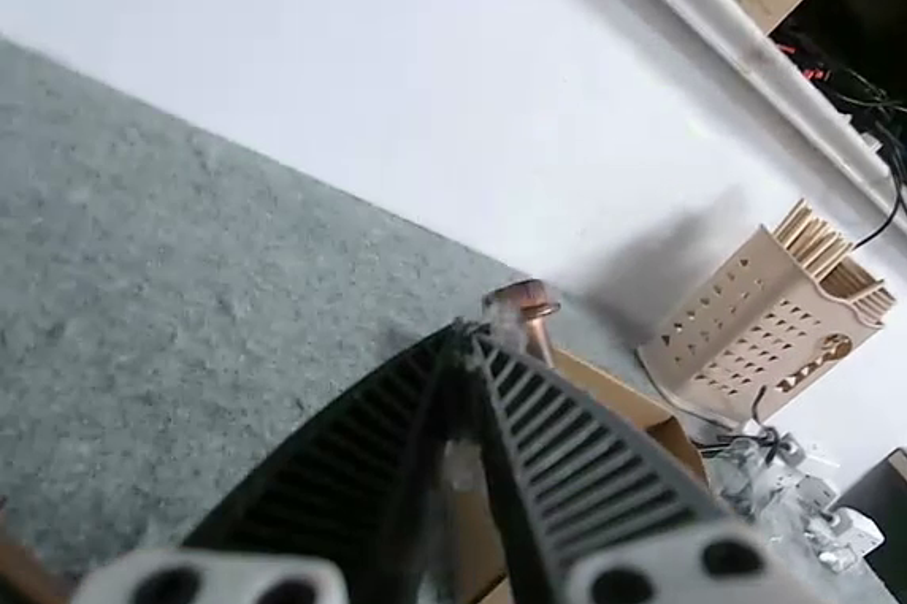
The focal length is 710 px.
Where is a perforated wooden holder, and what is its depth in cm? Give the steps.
Pixel: (758, 327)
Edge pixels: (683, 405), (817, 281)
Size in the image = sqrt((817 - 683)^2 + (405 - 281)^2) = 183 px
Real size ≈ 15.8 cm
Distance from the camera = focal length * real size / size in the image = 710 * 15.8 / 183 = 61.3 cm
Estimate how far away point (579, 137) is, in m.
0.553
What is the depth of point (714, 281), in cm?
63.9
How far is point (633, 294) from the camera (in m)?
0.695
